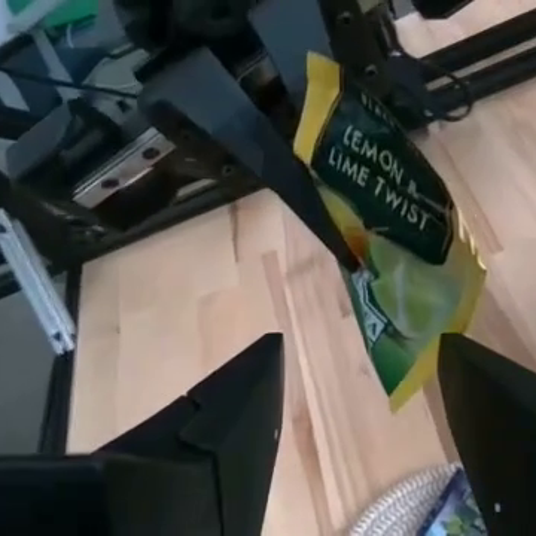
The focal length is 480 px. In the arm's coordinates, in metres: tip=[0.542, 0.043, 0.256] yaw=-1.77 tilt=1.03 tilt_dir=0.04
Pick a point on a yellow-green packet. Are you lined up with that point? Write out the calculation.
Yellow-green packet: pixel (416, 283)
Spot straight below the gripper: (393, 383)
Offset right in the image ≈ 0.012 m
Offset up in the image ≈ 0.016 m
Image right, in the arm's axes = (cos(yaw), sin(yaw)) = (cos(-1.77), sin(-1.77)) = (-0.198, -0.980)
Image up, in the arm's axes = (-sin(yaw), cos(yaw)) = (0.980, -0.198)
Move = offset right × image right + offset up × image up = 0.012 × (-0.198, -0.980) + 0.016 × (0.980, -0.198) = (0.013, -0.015) m
New position = tip + move = (0.542, 0.043) + (0.013, -0.015) = (0.555, 0.028) m
Length of the move = √(0.013² + (-0.015)²) = 0.01985 m
Lined up (within 0.02 m)? 0.01985 < 0.02, so yes
